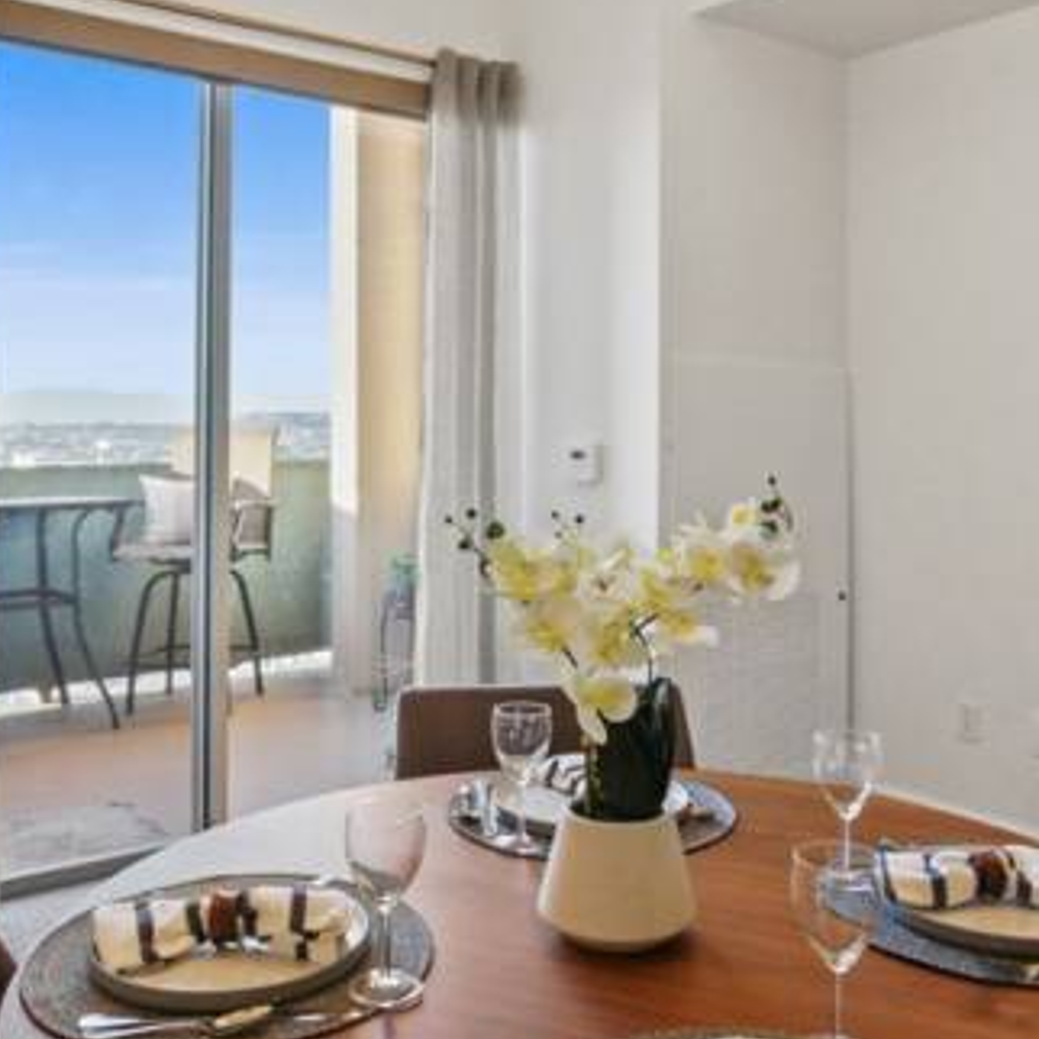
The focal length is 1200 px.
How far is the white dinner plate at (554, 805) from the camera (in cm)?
163.7
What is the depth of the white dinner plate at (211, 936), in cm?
111.2
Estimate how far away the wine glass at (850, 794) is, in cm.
130.8
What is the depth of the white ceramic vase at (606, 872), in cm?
121.8
